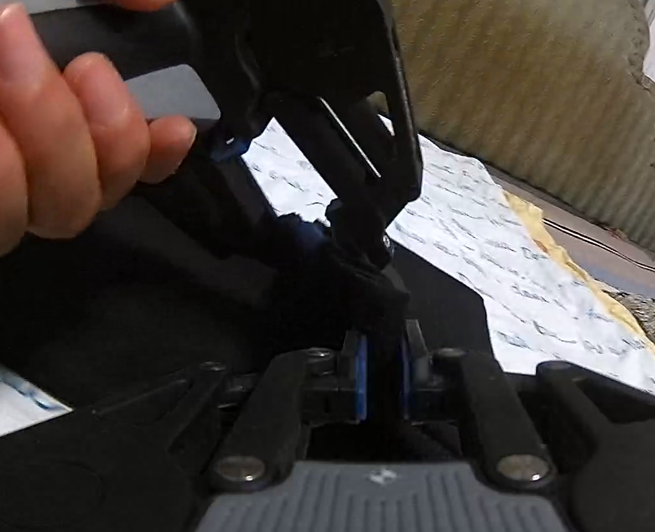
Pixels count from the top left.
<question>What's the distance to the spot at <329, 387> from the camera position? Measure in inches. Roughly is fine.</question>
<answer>~4 in</answer>
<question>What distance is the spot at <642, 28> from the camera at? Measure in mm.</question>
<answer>~1104 mm</answer>
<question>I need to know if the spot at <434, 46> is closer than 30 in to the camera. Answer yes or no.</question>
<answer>no</answer>
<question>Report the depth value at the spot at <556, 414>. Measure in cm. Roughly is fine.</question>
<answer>~7 cm</answer>
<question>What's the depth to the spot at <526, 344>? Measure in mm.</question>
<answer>~305 mm</answer>
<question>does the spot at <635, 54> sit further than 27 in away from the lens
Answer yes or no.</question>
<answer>yes</answer>
